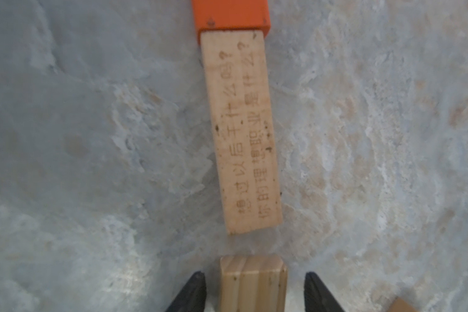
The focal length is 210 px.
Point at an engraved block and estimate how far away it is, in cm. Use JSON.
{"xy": [242, 131], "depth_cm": 8.3}
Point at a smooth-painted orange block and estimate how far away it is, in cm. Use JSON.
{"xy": [228, 0], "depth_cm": 7.7}
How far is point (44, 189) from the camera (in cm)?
8.0
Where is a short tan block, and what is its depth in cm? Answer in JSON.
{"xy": [252, 301], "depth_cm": 9.0}
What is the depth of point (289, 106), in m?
0.102
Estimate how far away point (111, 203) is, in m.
0.086
